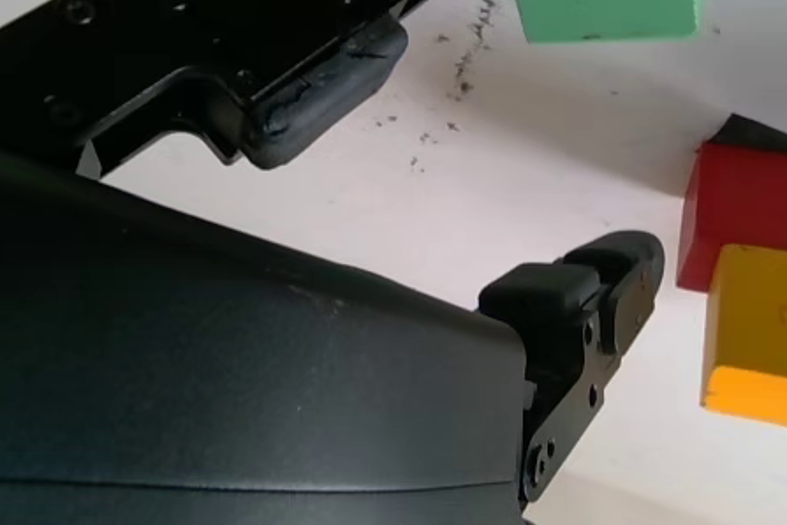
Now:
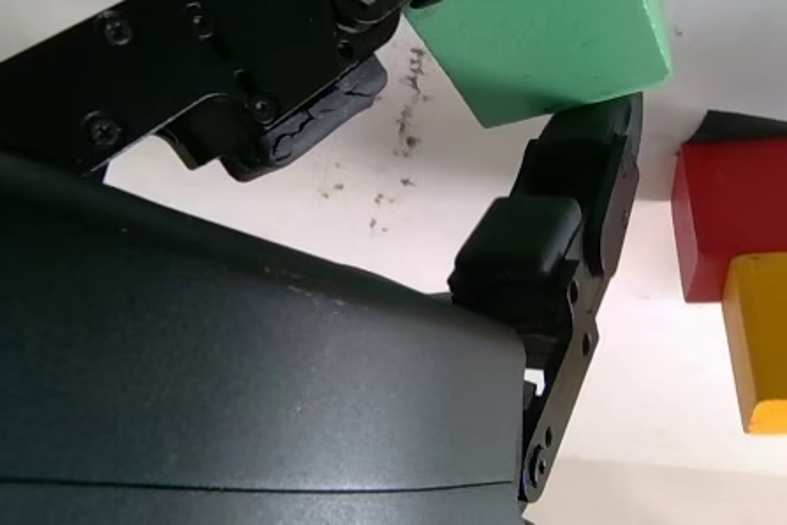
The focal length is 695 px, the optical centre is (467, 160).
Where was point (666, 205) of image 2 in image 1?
[680, 201]
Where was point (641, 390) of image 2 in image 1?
[623, 391]
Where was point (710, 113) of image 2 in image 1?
[733, 116]
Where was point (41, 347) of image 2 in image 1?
on the gripper
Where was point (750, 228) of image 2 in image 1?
[746, 223]
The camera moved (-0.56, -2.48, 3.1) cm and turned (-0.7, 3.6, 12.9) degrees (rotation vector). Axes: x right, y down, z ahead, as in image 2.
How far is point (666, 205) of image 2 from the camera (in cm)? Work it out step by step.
Same point in image 1: (680, 201)
Lens distortion: small
With the camera's turn undone = (680, 201) rotated by (0.7, -3.6, -12.9) degrees = (636, 149)
Disparity in y = 149 - 205 = -56 px
Pixels from centre = 149 - 160 = -11 px
Depth = (focal length * move down - pixels from centre * move ahead) / disparity = (695 * (-2.48) - (-11) * 3.1) / (-56) = (-1723.6 - (-34.1)) / (-56) = -1689.5 / (-56) = 30.2 cm
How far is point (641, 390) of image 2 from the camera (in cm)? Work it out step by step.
Same point in image 1: (623, 391)
Lens distortion: small
With the camera's turn undone = (623, 391) rotated by (0.7, -3.6, -12.9) degrees = (623, 343)
Disparity in y = 343 - 390 = -47 px
Pixels from centre = 343 - 160 = 183 px
Depth = (focal length * move down - pixels from centre * move ahead) / disparity = (695 * (-2.48) - 183 * 3.1) / (-47) = (-1723.6 - 567.3) / (-47) = -2290.9 / (-47) = 48.7 cm
